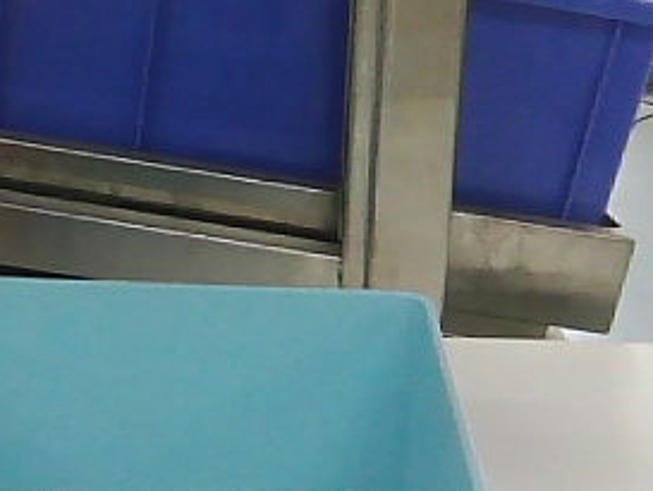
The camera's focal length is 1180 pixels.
* **matching light aqua plastic tub visible:** true
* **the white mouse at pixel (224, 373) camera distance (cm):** not found
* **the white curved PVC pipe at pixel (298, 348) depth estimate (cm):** no white curved PVC pipe in view
